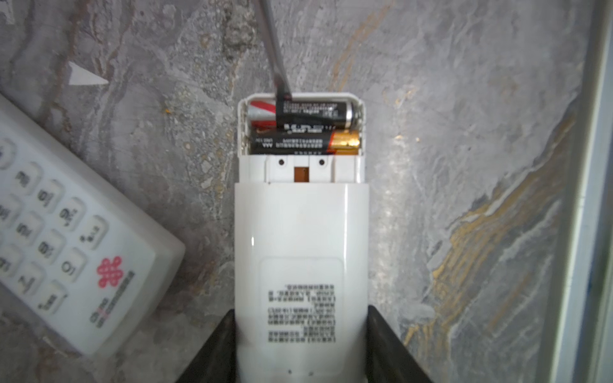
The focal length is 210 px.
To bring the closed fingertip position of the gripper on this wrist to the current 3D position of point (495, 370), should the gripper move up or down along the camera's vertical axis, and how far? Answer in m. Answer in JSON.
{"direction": "down", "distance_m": 0.022}

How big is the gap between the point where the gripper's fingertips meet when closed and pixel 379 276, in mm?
41

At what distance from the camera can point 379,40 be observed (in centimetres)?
9.5

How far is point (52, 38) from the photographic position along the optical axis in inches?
3.92

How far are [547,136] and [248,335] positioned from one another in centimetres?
14.8

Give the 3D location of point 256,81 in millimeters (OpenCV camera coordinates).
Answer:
(-19, -49, 97)

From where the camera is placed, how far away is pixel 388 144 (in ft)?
0.314

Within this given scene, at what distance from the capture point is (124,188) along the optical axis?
0.328ft

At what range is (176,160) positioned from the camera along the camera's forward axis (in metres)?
0.099

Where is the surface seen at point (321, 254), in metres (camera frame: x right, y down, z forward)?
(0.008, 0.020, 0.081)

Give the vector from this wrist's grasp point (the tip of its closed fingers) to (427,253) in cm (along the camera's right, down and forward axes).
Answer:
(5.8, -2.7, 0.2)

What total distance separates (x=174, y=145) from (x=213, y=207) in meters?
0.032

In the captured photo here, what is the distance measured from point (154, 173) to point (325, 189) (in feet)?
0.261

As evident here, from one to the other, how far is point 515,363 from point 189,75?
0.191 metres

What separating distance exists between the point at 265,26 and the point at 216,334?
0.394 feet

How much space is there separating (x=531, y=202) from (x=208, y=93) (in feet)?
0.495

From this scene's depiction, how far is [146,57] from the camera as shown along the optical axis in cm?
9.8

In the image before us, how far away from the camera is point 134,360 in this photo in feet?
0.334

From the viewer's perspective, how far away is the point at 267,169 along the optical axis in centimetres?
8.3

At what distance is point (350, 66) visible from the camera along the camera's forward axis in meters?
0.095

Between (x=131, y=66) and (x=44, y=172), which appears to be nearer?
(x=44, y=172)

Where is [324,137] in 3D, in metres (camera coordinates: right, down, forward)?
(0.010, -0.022, 0.084)

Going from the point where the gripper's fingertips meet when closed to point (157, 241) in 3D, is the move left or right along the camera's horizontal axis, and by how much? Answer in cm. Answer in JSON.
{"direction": "left", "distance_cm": 5.2}
